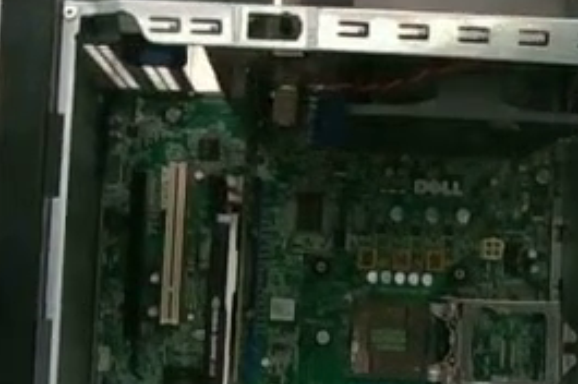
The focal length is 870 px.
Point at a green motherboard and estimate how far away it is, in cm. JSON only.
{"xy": [278, 262], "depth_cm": 46.8}
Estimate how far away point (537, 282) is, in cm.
46.7
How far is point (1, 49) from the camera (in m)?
0.312
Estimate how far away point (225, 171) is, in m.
0.468
